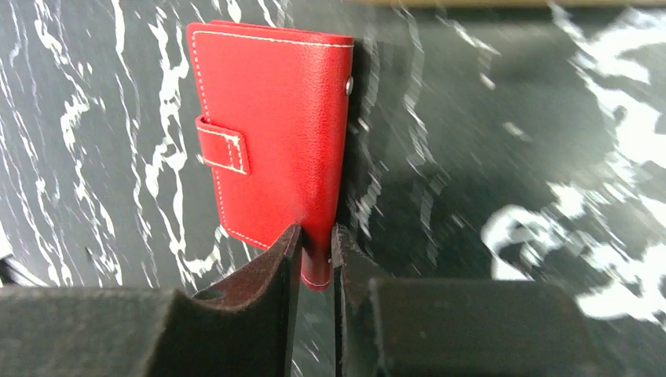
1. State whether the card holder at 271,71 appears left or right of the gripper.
left
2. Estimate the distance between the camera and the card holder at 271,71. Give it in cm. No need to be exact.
12 cm from the camera.
